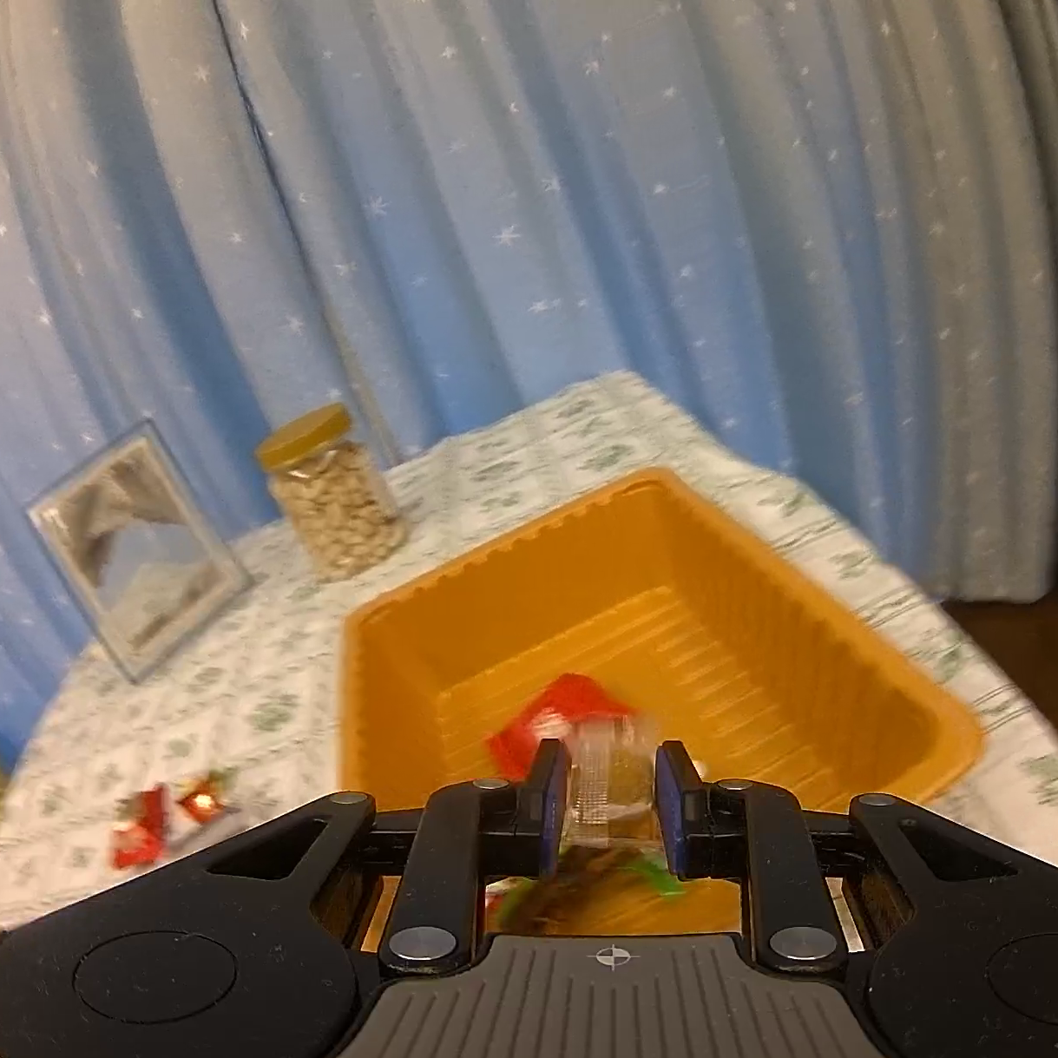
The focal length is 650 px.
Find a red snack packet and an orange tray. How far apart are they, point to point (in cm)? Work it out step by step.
Red snack packet: pixel (572, 699), depth ≈ 30.5 cm
Orange tray: pixel (635, 585), depth ≈ 39.2 cm
Offset in the image plane ≈ 6.5 cm
Depth offset = 39.2 - 30.5 = 8.7 cm
Total distance = √(offset in the image plane² + depth offset²) = √(6.5² + 8.7²) = 10.9 cm
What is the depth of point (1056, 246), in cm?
79.8
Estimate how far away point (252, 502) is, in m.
0.825
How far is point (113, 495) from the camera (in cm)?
50.9
